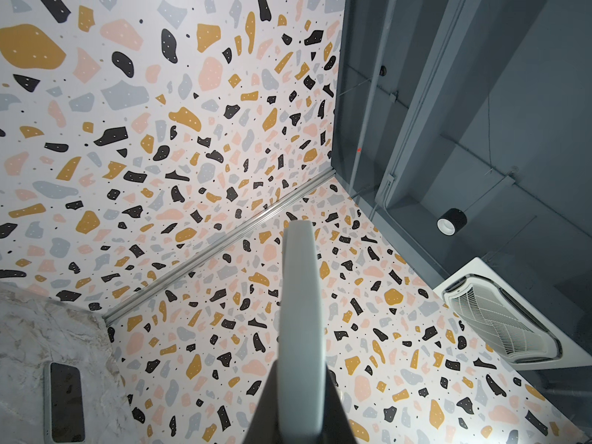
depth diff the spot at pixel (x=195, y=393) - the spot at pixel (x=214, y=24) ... 219mm
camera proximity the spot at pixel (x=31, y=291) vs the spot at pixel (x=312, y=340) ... The spot at pixel (x=312, y=340)
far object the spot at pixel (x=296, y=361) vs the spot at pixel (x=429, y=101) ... The spot at pixel (x=429, y=101)
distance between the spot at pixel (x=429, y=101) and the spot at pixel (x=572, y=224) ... 1515mm
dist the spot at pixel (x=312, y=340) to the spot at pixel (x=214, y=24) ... 586mm
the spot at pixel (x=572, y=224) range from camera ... 2066mm
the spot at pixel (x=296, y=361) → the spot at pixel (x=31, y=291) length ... 821mm
